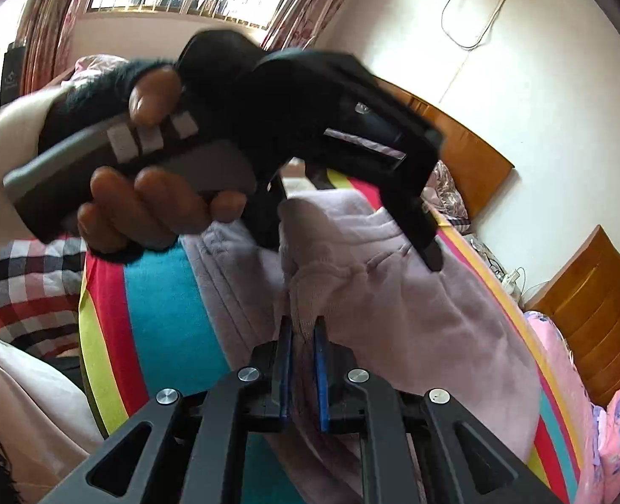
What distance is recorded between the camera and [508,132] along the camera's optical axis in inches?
43.10

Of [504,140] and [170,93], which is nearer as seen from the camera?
[170,93]

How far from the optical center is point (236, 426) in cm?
5.4

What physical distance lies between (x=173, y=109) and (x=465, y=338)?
226 millimetres

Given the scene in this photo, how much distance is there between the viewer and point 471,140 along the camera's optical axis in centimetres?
126.1

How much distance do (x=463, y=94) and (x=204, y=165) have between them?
184.3 cm

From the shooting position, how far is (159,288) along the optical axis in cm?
16.4

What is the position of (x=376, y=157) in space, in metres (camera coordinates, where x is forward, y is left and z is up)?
(0.107, -0.029, 0.042)

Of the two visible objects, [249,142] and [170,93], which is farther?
[249,142]

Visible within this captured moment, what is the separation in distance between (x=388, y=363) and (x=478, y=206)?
1.566 metres

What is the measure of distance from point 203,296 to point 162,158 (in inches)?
4.23

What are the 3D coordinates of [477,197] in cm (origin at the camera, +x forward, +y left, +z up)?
(131.3, -100.5, 33.4)

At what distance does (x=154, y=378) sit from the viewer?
120 mm

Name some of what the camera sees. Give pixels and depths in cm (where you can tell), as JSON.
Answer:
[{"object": "plaid cloth", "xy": [32, 285]}, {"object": "striped blanket", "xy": [155, 319], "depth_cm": 14.6}, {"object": "pants", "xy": [384, 285], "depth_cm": 16.5}]

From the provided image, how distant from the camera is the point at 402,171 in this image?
0.102 metres

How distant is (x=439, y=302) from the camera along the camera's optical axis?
0.177m

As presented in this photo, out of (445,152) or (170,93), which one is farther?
(445,152)

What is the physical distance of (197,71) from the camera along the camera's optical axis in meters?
0.084
